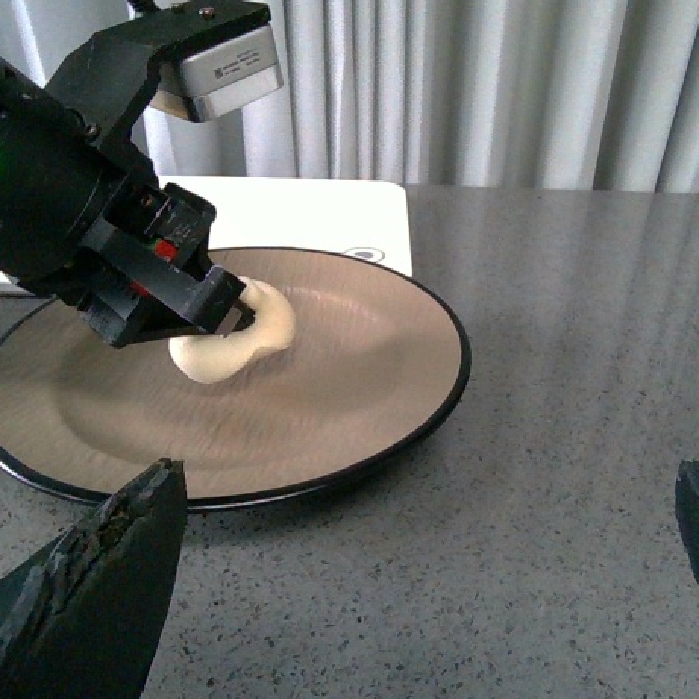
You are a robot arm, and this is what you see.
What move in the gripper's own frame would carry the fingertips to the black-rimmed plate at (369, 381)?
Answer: 9 mm to the left, 97 mm down, 174 mm forward
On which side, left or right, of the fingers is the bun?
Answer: left
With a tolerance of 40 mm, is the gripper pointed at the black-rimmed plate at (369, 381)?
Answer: No
